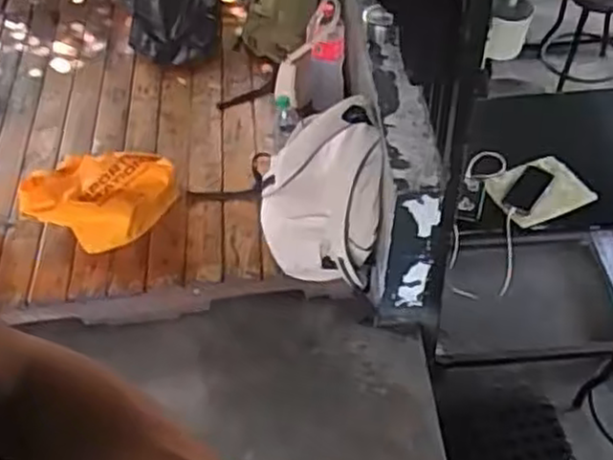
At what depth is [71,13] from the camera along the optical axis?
2426 millimetres

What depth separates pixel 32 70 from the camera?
2.23 m

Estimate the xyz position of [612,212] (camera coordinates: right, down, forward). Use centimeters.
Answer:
(71.5, -4.0, 171.4)

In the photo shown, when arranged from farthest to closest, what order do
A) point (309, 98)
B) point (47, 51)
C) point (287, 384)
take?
point (47, 51)
point (309, 98)
point (287, 384)

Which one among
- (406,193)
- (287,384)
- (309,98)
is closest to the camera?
(406,193)

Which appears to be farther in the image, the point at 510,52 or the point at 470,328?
the point at 470,328

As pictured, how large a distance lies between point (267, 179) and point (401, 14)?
0.59 meters

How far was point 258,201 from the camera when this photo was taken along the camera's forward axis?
1840mm

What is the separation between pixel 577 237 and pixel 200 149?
3.984 ft

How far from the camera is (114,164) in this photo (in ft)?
5.55

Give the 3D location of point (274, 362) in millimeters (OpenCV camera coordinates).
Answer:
(-72, 309, 1756)

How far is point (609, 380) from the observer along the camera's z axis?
2.07m

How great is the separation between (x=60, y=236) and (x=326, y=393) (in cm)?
74.6

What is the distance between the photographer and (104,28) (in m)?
2.38

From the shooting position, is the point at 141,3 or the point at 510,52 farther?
the point at 141,3

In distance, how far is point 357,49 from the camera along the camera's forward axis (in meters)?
1.81

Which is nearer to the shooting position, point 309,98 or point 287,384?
point 287,384

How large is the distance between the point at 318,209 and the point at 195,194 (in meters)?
0.39

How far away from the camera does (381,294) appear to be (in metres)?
1.70

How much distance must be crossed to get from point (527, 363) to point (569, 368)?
114mm

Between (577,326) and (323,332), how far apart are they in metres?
0.84

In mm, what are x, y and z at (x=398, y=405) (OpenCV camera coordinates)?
(204, 388, 1659)

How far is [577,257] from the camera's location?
230.7 cm
